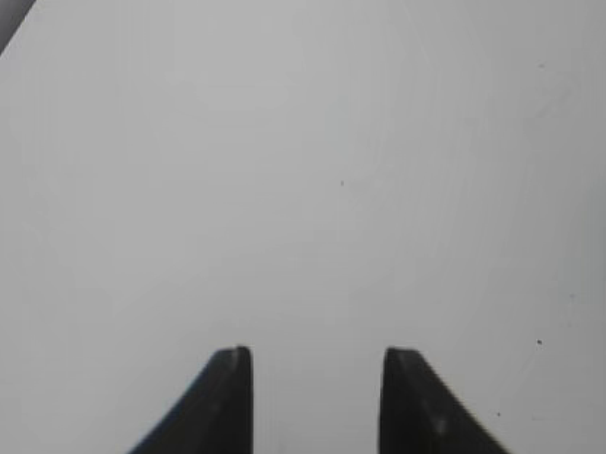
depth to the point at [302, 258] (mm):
422
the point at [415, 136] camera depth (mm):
489
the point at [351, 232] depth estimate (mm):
435
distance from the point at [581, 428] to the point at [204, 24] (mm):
394
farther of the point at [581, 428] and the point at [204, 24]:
point at [204, 24]
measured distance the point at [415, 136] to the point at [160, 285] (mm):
202
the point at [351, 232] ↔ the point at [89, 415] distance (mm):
180
